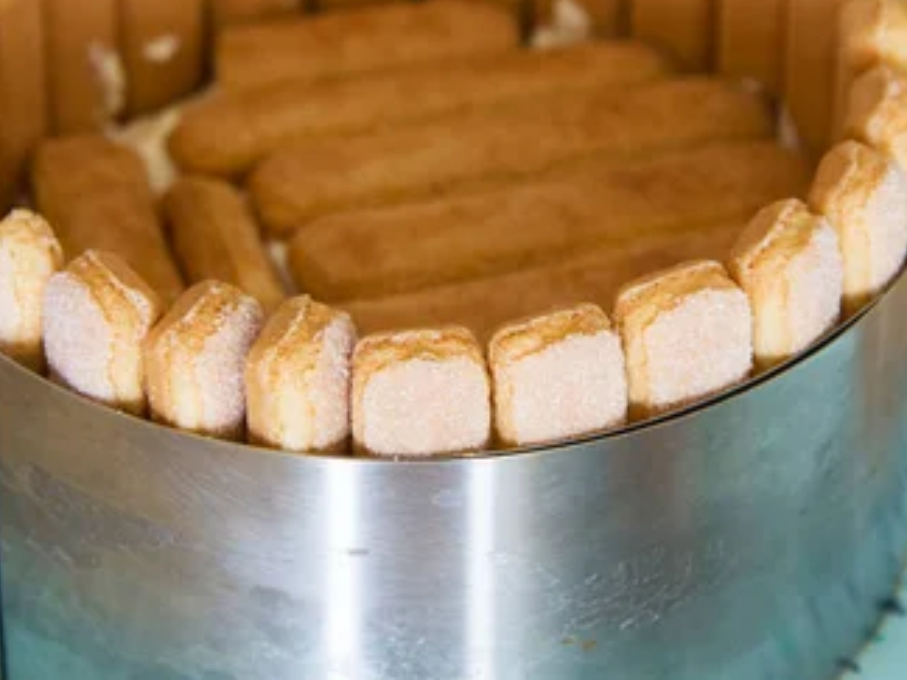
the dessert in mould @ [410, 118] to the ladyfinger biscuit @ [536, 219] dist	51 millimetres
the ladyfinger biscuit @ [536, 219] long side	101 millimetres
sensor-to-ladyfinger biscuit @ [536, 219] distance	737 millimetres
